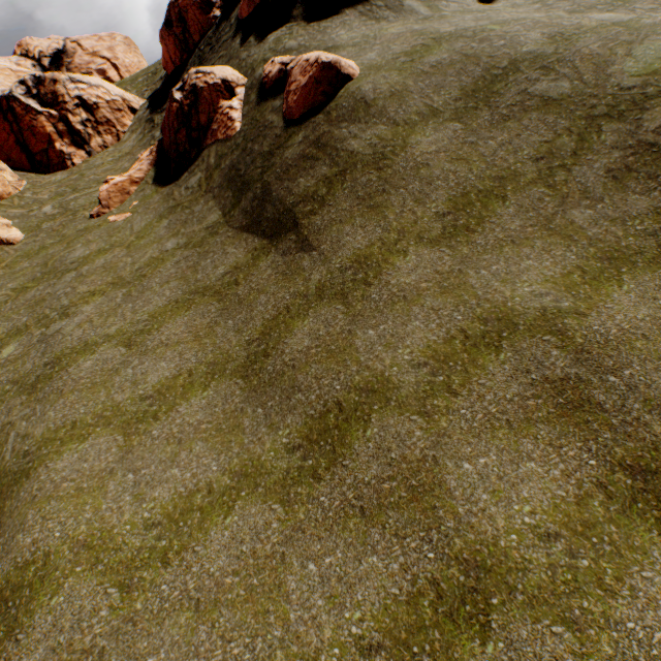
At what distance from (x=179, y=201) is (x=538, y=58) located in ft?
46.6

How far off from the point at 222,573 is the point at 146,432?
12.2 ft

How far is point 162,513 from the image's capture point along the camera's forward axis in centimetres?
641

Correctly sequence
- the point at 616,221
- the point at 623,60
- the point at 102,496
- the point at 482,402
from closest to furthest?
1. the point at 482,402
2. the point at 102,496
3. the point at 616,221
4. the point at 623,60

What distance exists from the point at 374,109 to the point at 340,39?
6398 millimetres

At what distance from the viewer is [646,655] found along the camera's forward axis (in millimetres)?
4047

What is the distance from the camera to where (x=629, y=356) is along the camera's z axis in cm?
588

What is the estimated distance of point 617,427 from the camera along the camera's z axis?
547 centimetres

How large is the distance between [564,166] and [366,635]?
36.0 ft

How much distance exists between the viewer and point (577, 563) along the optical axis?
4.64 meters

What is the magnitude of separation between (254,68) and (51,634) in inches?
779

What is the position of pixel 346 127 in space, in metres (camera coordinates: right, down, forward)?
(0.53, -6.74, 10.97)

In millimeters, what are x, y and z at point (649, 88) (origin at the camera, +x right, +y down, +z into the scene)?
(8345, -6343, 8656)

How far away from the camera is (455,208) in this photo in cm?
878

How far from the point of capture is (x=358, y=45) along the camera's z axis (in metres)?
13.5

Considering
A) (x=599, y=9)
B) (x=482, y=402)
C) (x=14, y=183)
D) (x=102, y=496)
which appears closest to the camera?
(x=482, y=402)

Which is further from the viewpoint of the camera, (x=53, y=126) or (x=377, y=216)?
(x=53, y=126)

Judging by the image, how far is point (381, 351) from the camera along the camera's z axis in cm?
705

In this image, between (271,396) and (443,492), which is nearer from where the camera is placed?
(443,492)

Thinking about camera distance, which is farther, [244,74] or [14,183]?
[14,183]

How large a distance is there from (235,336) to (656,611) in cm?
898

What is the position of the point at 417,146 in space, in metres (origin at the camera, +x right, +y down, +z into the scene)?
(2.62, -5.53, 9.91)

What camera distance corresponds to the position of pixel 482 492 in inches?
207
